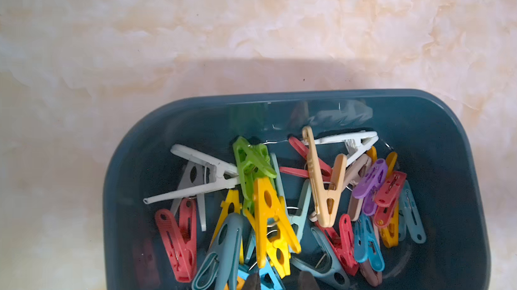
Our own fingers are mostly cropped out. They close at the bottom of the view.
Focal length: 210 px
Query: How far does the TCP still need to travel forward to reach the level of the yellow clothespin near x=270, y=221 in cm? Reply in plain English.
Result: Ignoring sideways offset, the yellow clothespin near x=270, y=221 is ahead of the fingertips along the tool axis by 6.5 centimetres.
Query: What side-to-side motion aligns the claw with the yellow clothespin near x=270, y=221 in cm? Reply in plain English.
Result: Compared with the fingertips, the yellow clothespin near x=270, y=221 sits off to the side by 0.4 centimetres to the left.
